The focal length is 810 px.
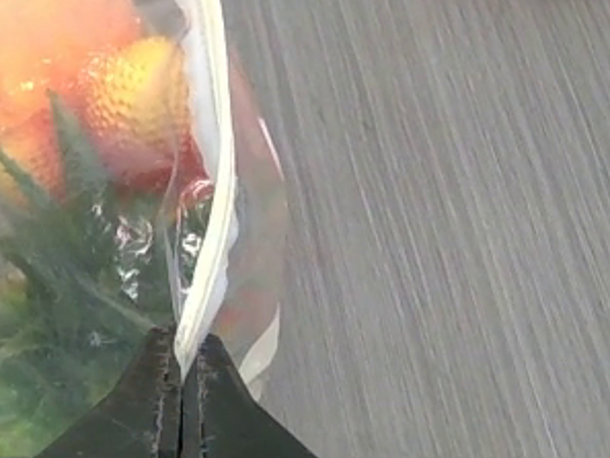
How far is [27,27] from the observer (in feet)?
0.725

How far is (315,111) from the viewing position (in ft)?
1.488

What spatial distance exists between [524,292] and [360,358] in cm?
10.7

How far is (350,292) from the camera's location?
413 mm

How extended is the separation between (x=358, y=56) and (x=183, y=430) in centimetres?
40.6

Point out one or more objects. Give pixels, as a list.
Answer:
- zipper (224, 173)

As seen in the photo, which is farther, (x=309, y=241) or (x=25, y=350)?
(x=309, y=241)

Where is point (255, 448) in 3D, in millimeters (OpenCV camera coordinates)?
(-6, 25, 89)

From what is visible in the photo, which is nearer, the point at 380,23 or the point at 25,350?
the point at 25,350

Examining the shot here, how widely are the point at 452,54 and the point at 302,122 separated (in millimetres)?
117

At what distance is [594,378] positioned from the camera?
0.442 meters

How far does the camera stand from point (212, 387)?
111 mm

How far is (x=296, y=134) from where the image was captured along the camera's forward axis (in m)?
0.443

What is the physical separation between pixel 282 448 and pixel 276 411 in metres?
0.291

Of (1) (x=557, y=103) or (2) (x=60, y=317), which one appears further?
(1) (x=557, y=103)

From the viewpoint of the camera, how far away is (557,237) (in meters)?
0.474

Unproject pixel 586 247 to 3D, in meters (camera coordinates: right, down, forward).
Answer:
(0.157, 0.011, 0.478)

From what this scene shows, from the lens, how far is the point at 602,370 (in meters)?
0.447
